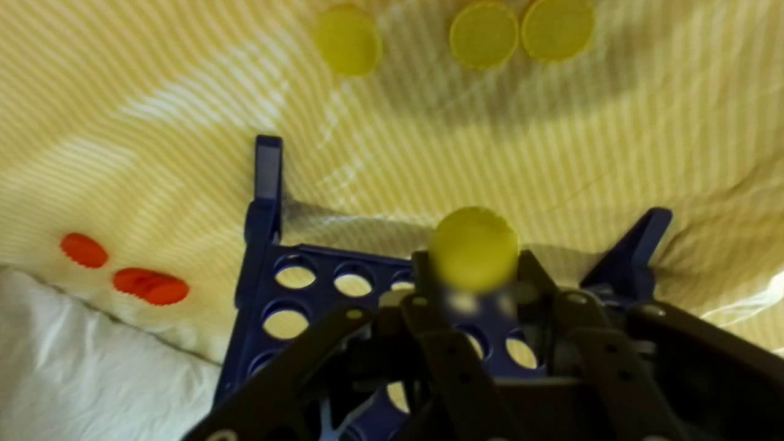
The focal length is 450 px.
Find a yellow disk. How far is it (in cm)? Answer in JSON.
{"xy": [346, 37], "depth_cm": 21.2}
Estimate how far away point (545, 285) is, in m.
0.138
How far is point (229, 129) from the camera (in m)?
0.258
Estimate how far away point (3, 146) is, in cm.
26.1
